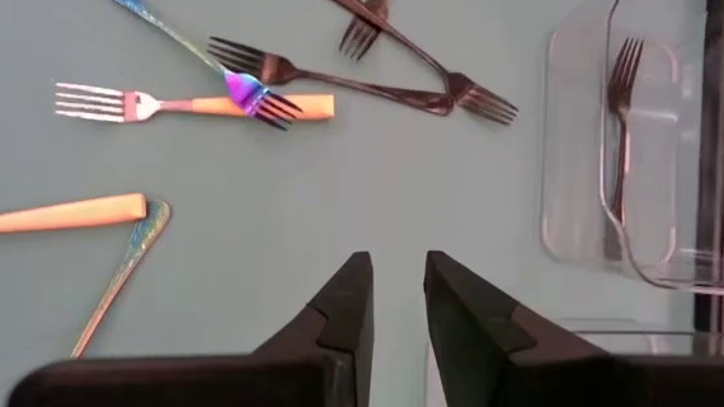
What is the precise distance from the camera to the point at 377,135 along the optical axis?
0.36 metres

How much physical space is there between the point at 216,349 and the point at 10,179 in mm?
195

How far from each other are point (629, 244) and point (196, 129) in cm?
40.6

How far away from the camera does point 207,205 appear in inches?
12.70

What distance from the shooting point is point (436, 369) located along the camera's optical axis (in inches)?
13.60

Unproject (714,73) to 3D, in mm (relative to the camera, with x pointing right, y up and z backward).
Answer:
(361, 133, -426)

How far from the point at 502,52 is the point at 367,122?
0.15 meters

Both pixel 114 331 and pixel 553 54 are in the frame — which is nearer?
pixel 114 331

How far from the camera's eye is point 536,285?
0.37 m

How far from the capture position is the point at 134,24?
32.4 cm

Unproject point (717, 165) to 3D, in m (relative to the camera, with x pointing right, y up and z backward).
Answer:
(0.355, 0.037, -0.414)

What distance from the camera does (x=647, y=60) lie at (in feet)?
1.37

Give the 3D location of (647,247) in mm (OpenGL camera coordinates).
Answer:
(276, -42, -399)

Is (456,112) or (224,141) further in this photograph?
(456,112)

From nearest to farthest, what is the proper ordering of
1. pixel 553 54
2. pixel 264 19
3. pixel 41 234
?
pixel 41 234 < pixel 264 19 < pixel 553 54

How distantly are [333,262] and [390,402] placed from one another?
123 mm

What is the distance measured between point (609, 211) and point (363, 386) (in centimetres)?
39.2

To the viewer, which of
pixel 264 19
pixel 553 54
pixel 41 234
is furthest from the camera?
pixel 553 54

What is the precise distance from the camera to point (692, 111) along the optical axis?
0.42 meters

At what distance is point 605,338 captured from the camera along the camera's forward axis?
15.04 inches

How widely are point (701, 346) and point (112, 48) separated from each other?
589 millimetres

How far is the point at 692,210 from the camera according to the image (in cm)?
41.2

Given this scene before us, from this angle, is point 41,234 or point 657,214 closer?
point 41,234
